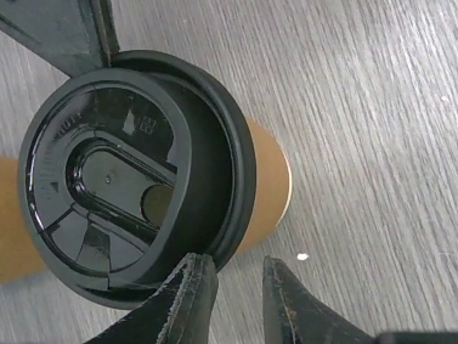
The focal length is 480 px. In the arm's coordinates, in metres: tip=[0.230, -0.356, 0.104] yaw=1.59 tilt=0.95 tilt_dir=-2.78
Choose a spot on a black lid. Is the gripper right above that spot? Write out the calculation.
Black lid: pixel (130, 187)
Spot straight below the gripper: (318, 244)
Offset right in the image ≈ -0.032 m
Offset up in the image ≈ 0.025 m
Image right, in the arm's axes = (cos(yaw), sin(yaw)) = (cos(1.59), sin(1.59)) = (-0.019, 1.000)
Image up, in the arm's axes = (-sin(yaw), cos(yaw)) = (-1.000, -0.019)
Move = offset right × image right + offset up × image up = -0.032 × (-0.019, 1.000) + 0.025 × (-1.000, -0.019) = (-0.024, -0.032) m
Goal = tip + move = (0.230, -0.356) + (-0.024, -0.032) = (0.206, -0.388) m
Length of the move = √((-0.024)² + (-0.032)²) = 0.040 m
Lined up (within 0.02 m)? 0.040 ≥ 0.02, so no
